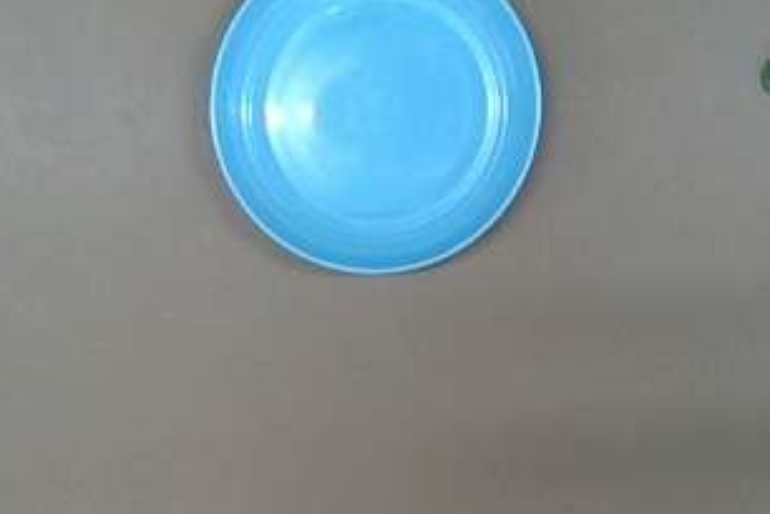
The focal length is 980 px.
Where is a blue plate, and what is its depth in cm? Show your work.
Location: (373, 102)
Edges: (212, 105), (539, 105)
Apparent size = 539 − 212 = 327 px
Physical size ≈ 19.8 cm
Depth = focal length × physical size / apparent size = 980 × 19.8 / 327 = 59.3 cm
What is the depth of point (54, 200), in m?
0.623
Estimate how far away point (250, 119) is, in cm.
60.3
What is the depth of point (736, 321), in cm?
62.6
